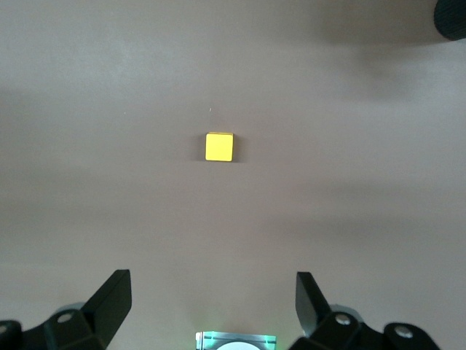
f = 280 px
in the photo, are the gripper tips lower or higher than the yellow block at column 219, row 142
lower
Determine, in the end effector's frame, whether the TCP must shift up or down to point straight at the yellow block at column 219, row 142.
up
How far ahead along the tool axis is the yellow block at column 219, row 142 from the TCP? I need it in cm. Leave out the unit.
37.7
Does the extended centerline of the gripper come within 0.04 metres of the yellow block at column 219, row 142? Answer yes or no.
no
